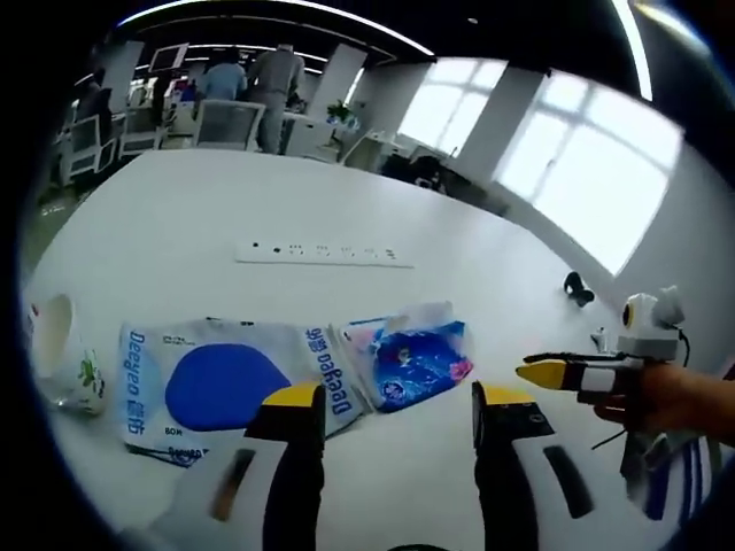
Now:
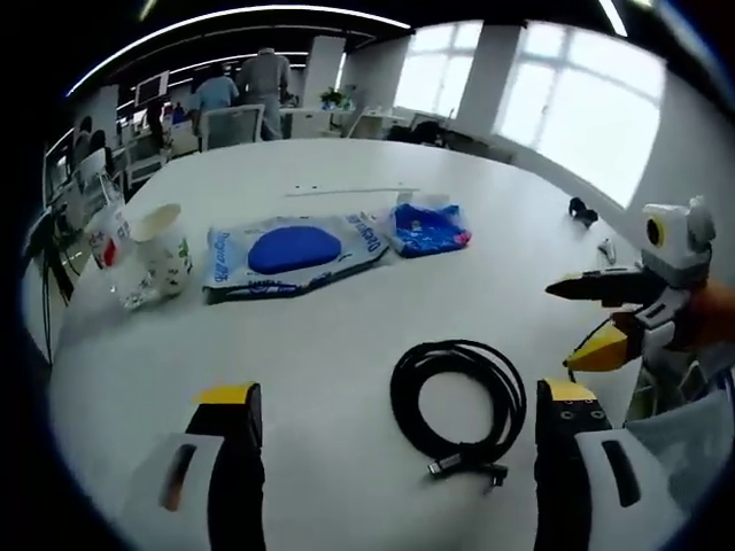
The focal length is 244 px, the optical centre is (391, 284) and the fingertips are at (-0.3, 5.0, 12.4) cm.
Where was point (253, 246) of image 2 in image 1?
[172, 375]
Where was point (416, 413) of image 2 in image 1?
out of view
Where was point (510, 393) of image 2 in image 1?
out of view
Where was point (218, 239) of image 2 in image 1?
[131, 348]
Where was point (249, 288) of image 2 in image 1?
[170, 455]
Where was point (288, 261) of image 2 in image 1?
[219, 417]
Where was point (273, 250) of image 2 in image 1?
[200, 392]
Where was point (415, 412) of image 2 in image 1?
out of view
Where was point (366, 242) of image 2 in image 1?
[331, 397]
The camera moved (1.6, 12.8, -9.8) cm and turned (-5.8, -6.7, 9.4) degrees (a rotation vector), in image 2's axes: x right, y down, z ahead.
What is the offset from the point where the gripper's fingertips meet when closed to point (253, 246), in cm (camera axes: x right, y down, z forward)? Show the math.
In image 1: (172, 375)
Lens distortion: too large to triangulate
Estimated depth: about 24.9 cm
Right of the camera: about -16.1 cm
Down from the camera: about -4.4 cm
Offset = (right, down, depth) - fingertips = (-16.1, -4.4, 24.9) - (-0.3, 5.0, 12.4) = (-15.8, -9.4, 12.5) cm
Is that point where the fingertips would close? no
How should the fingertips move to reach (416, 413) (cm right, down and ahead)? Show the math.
In image 1: out of view, so can't triangulate
Estimated depth: about 16.0 cm
Right of the camera: about 1.8 cm
Down from the camera: about 9.5 cm
Offset = (right, down, depth) - fingertips = (1.8, 9.5, 16.0) - (-0.3, 5.0, 12.4) = (2.1, 4.5, 3.6) cm
Is that point where the fingertips would close? no
